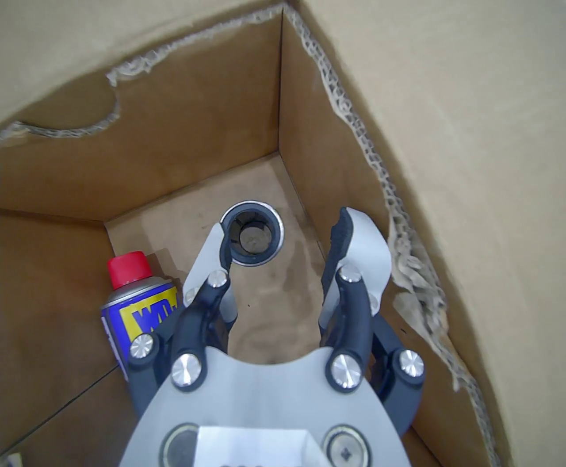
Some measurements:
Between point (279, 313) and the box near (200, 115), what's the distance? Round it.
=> 0.20 metres.
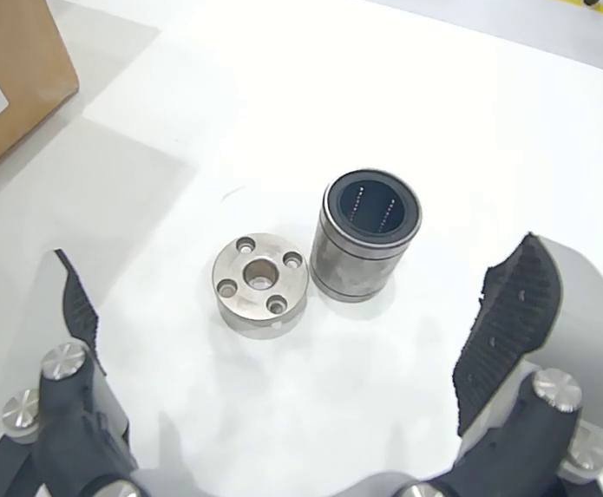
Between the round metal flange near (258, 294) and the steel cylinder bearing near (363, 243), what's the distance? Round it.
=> 0.07 metres.
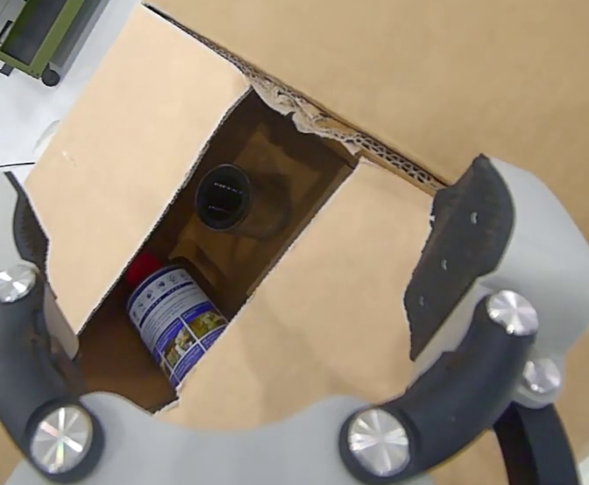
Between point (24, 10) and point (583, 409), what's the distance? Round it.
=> 2.15 metres.
